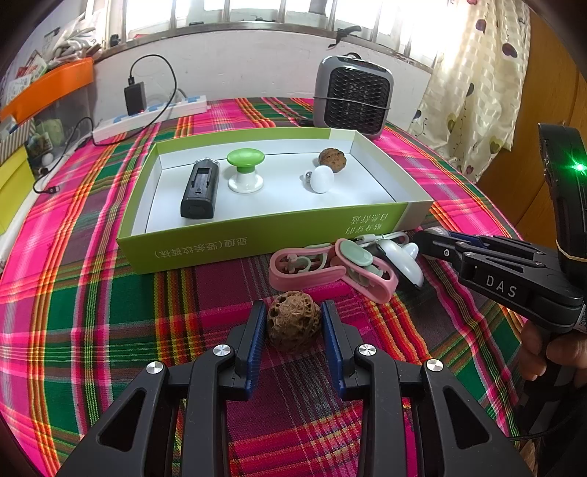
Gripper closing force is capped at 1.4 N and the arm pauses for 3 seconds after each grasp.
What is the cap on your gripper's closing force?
1.4 N
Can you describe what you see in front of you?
A black two-fingered gripper is at a walnut on a colorful plaid cloth, with a green and white box of small items behind it and another black device held by a hand on the right.
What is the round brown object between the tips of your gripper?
A walnut
How far does pixel column 133, row 171 lie from the point of view of this shot?
20.9 centimeters.
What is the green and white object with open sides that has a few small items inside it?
A shallow box or tray
Report the point-to-point distance between pixel column 312, row 180 and the walnut at column 292, row 319.
13.3 centimeters.
Let me know the depth of the walnut at column 292, row 319.
10.0 centimeters.
